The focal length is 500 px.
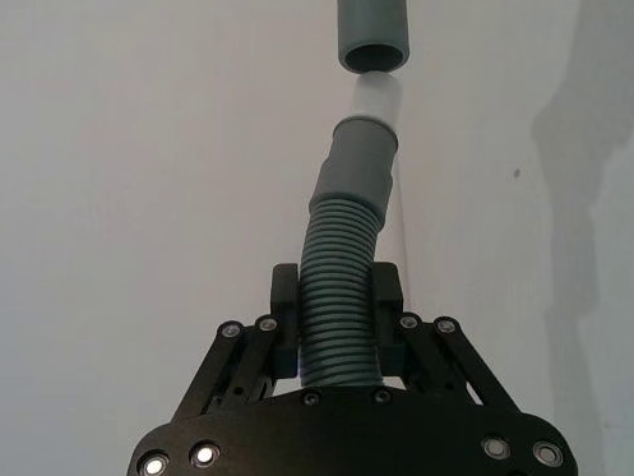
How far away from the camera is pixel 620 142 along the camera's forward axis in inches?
8.95

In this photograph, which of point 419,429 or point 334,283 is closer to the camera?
point 419,429

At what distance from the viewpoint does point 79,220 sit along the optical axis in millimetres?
443

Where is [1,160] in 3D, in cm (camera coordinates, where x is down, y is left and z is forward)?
(-7.0, 28.5, 45.0)

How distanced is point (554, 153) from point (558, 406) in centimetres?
12.7

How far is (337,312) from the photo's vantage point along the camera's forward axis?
0.150m

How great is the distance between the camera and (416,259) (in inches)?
14.23

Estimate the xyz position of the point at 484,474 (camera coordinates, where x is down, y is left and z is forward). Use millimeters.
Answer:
(43, -31, 92)

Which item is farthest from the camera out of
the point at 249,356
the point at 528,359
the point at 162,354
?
the point at 162,354

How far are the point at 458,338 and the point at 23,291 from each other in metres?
0.419

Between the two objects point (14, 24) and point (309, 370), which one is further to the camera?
point (14, 24)

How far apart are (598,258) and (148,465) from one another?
0.670 ft

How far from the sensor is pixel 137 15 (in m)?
0.462

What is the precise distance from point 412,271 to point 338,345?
0.227m

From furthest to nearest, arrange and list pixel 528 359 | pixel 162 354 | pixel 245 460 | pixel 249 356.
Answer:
pixel 162 354 > pixel 528 359 > pixel 249 356 > pixel 245 460

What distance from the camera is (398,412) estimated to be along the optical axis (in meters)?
0.103

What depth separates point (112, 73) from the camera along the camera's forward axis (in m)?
0.458

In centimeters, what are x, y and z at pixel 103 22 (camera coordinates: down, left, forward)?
(-20.2, 19.9, 46.2)

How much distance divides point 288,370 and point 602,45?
23.2 centimetres

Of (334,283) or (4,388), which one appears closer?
(334,283)

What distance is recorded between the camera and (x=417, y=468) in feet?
0.304

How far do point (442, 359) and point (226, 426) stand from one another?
0.197 feet

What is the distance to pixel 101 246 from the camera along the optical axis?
439 millimetres
